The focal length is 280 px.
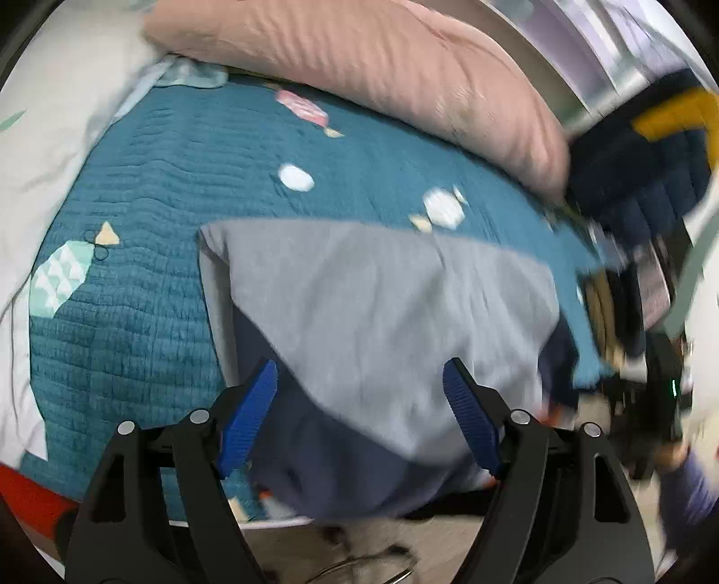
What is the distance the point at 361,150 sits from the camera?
15.30 inches

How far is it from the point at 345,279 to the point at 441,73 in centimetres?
42.2

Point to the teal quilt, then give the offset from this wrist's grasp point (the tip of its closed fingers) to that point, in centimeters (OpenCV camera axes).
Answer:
[135, 292], offset (-18.9, -3.4, 4.8)

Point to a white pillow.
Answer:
[54,112]

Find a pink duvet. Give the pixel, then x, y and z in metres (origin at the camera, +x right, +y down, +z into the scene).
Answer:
(381, 67), at (0.037, -0.359, 0.334)

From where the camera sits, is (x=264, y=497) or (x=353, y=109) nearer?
(x=264, y=497)

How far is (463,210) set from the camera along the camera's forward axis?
437 millimetres

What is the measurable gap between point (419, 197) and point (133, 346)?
1.327 ft

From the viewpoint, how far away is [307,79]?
1.157ft

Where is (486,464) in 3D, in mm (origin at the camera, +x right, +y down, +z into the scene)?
(39, 53, 66)

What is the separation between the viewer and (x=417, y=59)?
0.335m

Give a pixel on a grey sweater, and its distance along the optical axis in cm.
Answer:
[381,292], 24.3 cm

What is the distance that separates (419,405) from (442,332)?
74mm

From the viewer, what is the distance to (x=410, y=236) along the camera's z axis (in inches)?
11.40

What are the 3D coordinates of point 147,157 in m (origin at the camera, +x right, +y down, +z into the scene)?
(-0.248, -0.158, 0.225)

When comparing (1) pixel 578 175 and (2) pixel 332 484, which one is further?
(1) pixel 578 175

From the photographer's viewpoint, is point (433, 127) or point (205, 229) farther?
point (433, 127)

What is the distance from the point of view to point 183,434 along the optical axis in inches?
2.40

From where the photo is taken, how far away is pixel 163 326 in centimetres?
18.3

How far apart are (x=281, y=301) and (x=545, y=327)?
0.346m

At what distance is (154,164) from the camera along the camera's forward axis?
22.7 centimetres
